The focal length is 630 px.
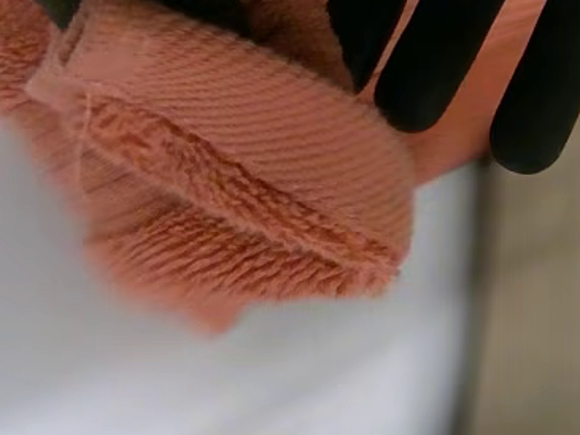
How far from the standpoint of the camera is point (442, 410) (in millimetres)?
204

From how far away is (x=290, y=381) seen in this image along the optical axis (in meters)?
0.191

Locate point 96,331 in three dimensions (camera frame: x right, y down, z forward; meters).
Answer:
(-0.054, 0.031, 0.182)

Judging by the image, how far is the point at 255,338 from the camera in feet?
0.618

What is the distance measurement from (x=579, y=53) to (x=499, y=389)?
108 mm

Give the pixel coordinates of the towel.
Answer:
(242, 172)

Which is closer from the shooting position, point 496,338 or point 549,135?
point 549,135

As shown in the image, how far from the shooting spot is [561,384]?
0.171m

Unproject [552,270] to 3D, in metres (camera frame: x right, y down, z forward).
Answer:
(0.076, 0.015, 0.179)

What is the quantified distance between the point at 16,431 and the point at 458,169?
151mm

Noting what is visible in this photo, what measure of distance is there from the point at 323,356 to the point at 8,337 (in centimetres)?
8.8

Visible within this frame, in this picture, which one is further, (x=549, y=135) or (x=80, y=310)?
(x=80, y=310)

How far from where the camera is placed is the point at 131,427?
18.1 centimetres

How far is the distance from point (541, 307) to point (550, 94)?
0.268 ft

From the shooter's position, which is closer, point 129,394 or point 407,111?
point 407,111

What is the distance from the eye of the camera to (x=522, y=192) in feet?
0.623

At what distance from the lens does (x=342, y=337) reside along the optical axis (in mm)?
196

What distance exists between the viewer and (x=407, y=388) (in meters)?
0.201
